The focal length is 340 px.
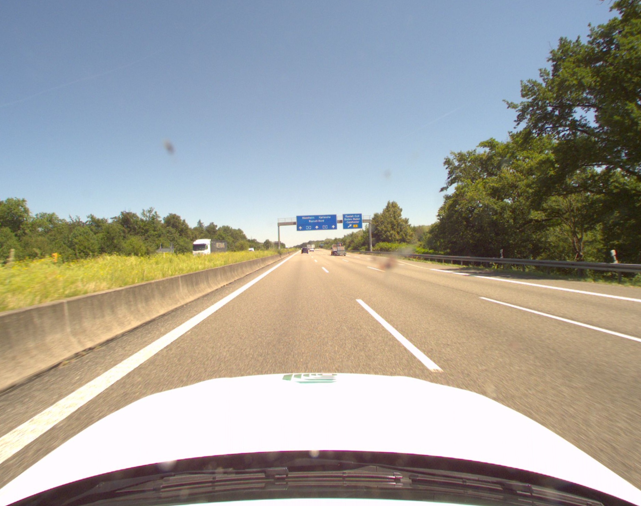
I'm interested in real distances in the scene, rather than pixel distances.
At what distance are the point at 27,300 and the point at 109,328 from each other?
1.33 m

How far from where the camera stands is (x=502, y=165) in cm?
3585

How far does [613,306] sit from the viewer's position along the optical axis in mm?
8553

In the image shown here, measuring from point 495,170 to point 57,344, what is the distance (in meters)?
43.5

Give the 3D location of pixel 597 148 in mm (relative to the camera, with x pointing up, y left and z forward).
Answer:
(4942, -13160, 16627)

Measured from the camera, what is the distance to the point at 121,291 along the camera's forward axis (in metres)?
6.23

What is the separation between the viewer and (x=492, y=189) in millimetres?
39426

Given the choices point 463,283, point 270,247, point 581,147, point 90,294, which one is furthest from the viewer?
point 270,247

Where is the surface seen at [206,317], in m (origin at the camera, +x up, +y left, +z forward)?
(-1.45, 2.60, 7.56)

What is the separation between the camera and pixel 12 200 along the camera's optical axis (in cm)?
7403

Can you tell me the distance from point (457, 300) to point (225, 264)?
33.9ft

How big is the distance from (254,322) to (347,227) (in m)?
70.7

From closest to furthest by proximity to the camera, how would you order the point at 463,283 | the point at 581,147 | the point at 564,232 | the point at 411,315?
the point at 411,315 → the point at 463,283 → the point at 581,147 → the point at 564,232

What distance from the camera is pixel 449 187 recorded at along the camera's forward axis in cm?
4221

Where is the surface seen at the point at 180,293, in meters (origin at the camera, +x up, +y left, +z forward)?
(-1.11, 3.90, 9.16)

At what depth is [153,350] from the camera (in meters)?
5.00

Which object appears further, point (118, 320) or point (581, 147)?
point (581, 147)

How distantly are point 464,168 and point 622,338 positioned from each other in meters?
39.9

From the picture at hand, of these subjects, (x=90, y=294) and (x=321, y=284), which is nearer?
(x=90, y=294)

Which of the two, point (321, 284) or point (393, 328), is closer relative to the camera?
point (393, 328)

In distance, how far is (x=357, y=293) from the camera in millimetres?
11539

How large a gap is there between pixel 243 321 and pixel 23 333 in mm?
3666

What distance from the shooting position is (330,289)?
12601mm
